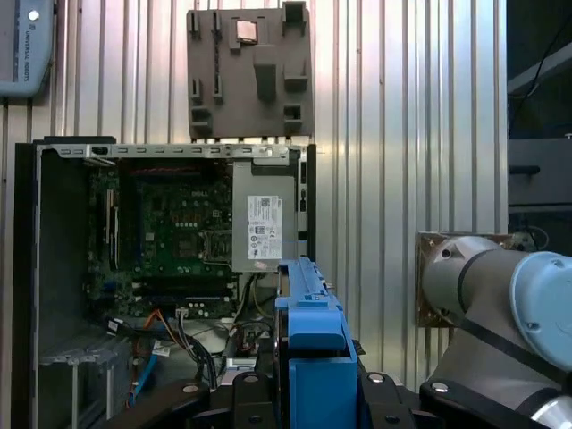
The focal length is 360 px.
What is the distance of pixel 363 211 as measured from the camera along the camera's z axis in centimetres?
59.9

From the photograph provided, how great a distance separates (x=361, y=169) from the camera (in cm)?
60.0

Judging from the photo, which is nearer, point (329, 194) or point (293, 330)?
point (293, 330)

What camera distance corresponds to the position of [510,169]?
101.9 centimetres

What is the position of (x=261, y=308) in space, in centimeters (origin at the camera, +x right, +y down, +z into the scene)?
(-3.8, 14.6, 58.0)

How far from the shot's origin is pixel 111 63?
0.60 metres

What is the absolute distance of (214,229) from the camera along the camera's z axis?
575 millimetres

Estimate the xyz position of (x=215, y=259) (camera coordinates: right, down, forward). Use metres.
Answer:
(-0.110, 0.064, 0.570)

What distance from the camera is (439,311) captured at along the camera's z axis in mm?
569

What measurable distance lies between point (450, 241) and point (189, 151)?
0.43 metres

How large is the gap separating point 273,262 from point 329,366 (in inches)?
12.80

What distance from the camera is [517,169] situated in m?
1.02

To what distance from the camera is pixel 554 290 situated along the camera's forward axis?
37.4cm

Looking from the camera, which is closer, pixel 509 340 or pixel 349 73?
pixel 509 340

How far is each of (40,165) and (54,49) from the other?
0.992 ft

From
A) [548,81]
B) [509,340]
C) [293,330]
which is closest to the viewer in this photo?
[293,330]

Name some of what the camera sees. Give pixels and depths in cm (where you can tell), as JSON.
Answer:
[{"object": "grey power supply", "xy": [264, 228], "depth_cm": 43.7}, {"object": "disk", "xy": [308, 332], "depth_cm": 11.7}, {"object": "open computer case", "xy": [171, 150], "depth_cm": 42.1}, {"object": "grey parts tray", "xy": [251, 72]}, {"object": "slatted table", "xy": [402, 134], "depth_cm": 60.3}, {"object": "motherboard", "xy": [171, 232], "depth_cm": 57.5}]

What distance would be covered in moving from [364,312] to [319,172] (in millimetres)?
249
